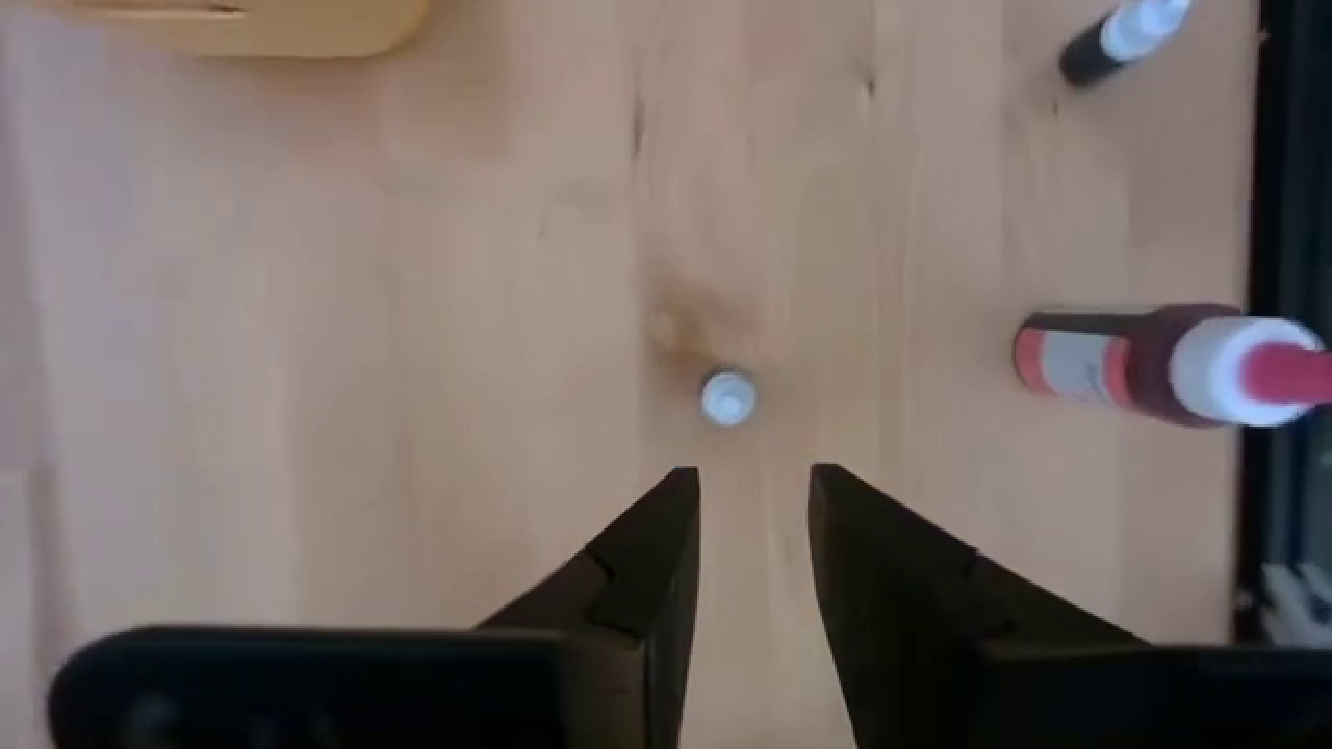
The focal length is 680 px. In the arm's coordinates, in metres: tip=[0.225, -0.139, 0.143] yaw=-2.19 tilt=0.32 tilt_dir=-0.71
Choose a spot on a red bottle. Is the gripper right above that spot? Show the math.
Red bottle: pixel (1166, 365)
Spot straight below the gripper: (688, 417)
Error right in the picture ≈ 0.124 m
Error up in the picture ≈ 0.021 m
Picture right, in the arm's axes = (cos(yaw), sin(yaw)) = (cos(-2.19), sin(-2.19)) = (-0.580, -0.814)
Picture up, in the arm's axes = (-sin(yaw), cos(yaw)) = (0.814, -0.580)
Move = error right * picture right + error up * picture up = 0.124 * (-0.580, -0.814) + 0.021 * (0.814, -0.580) = (-0.055, -0.113) m
New position = tip + move = (0.225, -0.139) + (-0.055, -0.113) = (0.170, -0.252) m
Distance to move = sqrt((-0.055)^2 + (-0.113)^2) = 0.126 m
Lined up (within 0.02 m)? 0.126 >= 0.02, so no
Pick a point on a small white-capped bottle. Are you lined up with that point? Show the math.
Small white-capped bottle: pixel (727, 398)
Spot straight below the gripper: (688, 417)
Error right in the picture ≈ 0.012 m
Error up in the picture ≈ 0.010 m
Picture right, in the arm's axes = (cos(yaw), sin(yaw)) = (cos(-2.19), sin(-2.19)) = (-0.580, -0.814)
Picture up, in the arm's axes = (-sin(yaw), cos(yaw)) = (0.814, -0.580)
Move = error right * picture right + error up * picture up = 0.012 * (-0.580, -0.814) + 0.010 * (0.814, -0.580) = (0.001, -0.016) m
New position = tip + move = (0.225, -0.139) + (0.001, -0.016) = (0.226, -0.155) m
Distance to move = sqrt(0.001^2 + (-0.016)^2) = 0.016 m
Lined up (within 0.02 m)? 0.016 < 0.02, so yes
